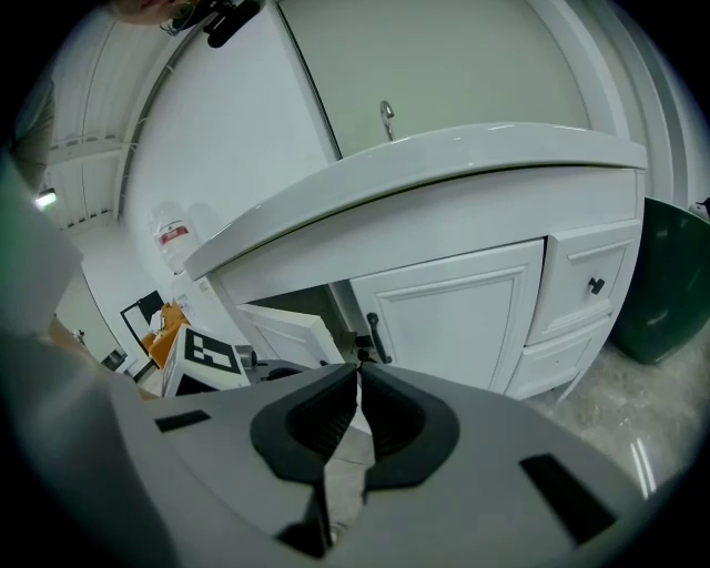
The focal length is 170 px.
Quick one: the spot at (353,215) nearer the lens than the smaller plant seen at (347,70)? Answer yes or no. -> I can't answer that: there isn't a smaller plant in the photo.
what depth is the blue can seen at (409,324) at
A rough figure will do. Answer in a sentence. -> I don't see the blue can anywhere in the frame.
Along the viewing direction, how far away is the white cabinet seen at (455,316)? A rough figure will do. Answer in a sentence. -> The white cabinet seen at (455,316) sits about 24 cm away.
